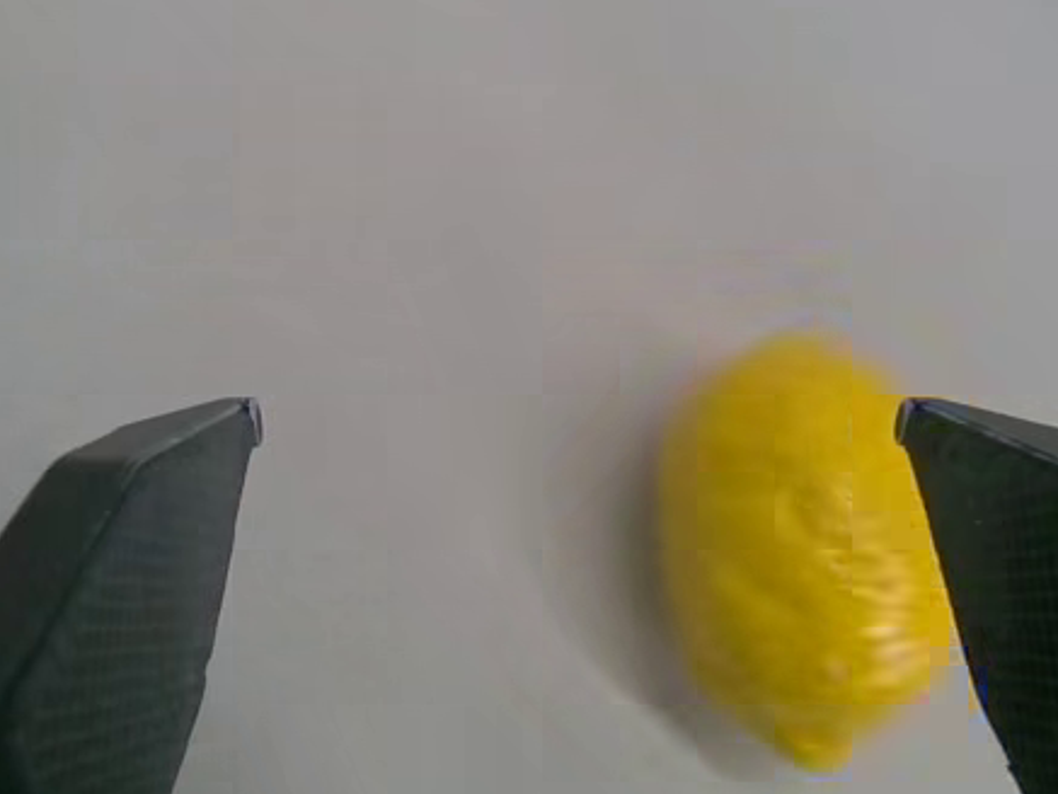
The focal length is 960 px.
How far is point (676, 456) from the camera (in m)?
0.176
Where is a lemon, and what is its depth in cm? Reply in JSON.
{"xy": [797, 555], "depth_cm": 15.6}
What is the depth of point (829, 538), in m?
0.157
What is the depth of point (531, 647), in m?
0.193
